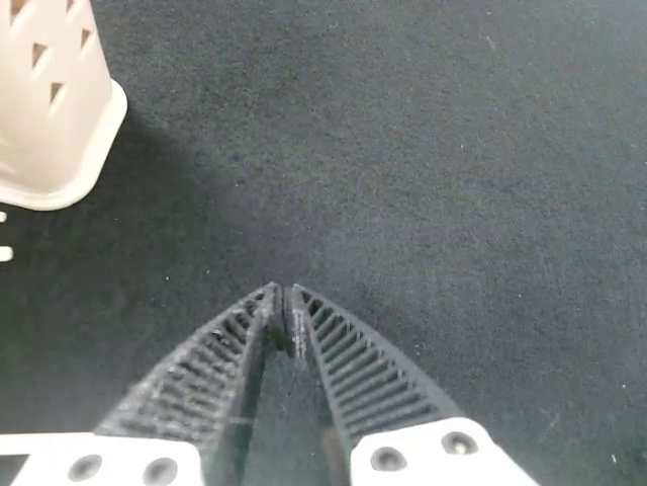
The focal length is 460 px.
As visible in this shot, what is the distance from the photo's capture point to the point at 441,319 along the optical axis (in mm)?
189

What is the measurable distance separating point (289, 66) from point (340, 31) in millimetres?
40

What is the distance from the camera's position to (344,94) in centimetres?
23.5

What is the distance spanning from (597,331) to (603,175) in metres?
0.086

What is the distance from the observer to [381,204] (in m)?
0.209

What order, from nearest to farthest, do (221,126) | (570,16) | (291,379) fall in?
(291,379) < (221,126) < (570,16)

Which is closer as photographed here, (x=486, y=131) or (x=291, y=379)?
(x=291, y=379)

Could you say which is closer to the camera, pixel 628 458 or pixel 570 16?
pixel 628 458

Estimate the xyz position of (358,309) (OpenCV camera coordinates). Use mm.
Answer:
(16, 29, 186)

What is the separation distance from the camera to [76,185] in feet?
0.618

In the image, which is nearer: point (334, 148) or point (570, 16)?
point (334, 148)

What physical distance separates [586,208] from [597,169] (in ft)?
0.089

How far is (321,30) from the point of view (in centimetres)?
25.4

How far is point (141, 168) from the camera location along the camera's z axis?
200 mm

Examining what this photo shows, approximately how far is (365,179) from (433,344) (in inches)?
3.14

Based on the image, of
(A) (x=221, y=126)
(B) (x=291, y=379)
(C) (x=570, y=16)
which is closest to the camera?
(B) (x=291, y=379)

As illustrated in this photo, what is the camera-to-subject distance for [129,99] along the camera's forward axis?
21.5 cm

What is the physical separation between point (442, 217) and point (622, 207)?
9.6cm

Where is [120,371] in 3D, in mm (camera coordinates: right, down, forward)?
(-70, 47, 163)

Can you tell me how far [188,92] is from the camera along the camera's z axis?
8.74 inches

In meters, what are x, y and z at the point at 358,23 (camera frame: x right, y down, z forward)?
(0.023, -0.121, 0.260)

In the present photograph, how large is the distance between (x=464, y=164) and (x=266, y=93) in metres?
0.104

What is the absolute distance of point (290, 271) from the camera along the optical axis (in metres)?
0.189
